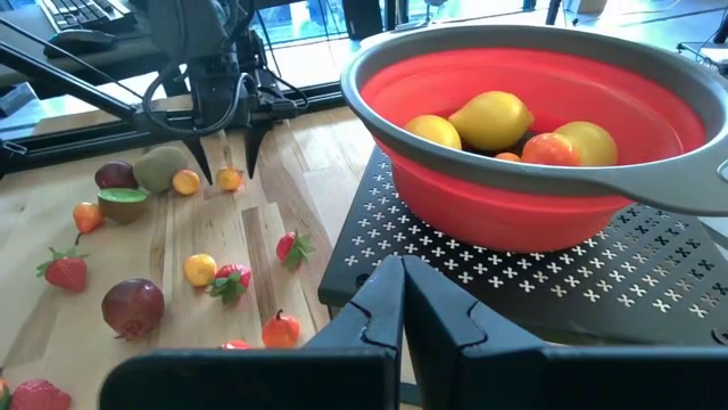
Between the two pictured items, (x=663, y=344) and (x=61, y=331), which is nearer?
(x=663, y=344)

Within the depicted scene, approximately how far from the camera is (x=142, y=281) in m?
0.329

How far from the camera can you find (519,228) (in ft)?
0.582

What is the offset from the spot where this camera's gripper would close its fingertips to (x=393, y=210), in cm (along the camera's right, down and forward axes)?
(0.4, -1.5, 13.2)

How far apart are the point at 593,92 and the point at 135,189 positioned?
50.8 centimetres

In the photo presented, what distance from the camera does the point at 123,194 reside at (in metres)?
0.440

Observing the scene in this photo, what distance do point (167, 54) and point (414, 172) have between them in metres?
0.299

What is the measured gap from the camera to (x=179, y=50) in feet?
1.127

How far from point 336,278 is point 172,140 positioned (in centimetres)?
51.6

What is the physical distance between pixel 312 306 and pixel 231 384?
32.5 centimetres

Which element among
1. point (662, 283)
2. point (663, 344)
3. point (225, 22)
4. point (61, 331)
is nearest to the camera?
point (663, 344)

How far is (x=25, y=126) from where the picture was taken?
2.005 ft

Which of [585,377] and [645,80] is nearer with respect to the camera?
[585,377]

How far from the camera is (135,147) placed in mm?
582

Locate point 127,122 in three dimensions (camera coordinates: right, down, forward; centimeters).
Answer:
(-37.2, -12.6, 55.7)

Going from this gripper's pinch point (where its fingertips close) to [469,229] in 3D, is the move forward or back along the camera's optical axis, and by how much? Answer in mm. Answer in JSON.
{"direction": "forward", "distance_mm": 84}

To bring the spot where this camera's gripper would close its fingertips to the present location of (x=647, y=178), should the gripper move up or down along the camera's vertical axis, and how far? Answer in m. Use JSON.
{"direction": "up", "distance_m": 0.028}

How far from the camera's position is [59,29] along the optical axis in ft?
2.567

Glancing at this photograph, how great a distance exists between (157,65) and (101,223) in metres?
0.509

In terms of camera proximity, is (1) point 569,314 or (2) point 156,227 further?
(2) point 156,227

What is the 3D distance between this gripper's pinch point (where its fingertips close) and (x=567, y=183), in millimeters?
71

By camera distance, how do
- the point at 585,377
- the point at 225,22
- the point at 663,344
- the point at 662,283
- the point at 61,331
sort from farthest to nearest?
the point at 225,22 → the point at 61,331 → the point at 662,283 → the point at 663,344 → the point at 585,377

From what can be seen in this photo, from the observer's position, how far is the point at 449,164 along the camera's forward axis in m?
0.148

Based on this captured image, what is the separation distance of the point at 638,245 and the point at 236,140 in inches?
21.34

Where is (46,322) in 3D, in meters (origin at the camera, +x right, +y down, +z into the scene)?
(-0.305, 0.111, 0.341)

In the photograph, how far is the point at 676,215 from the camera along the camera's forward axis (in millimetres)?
226

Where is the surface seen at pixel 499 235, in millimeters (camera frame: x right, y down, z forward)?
(65, 15, 187)
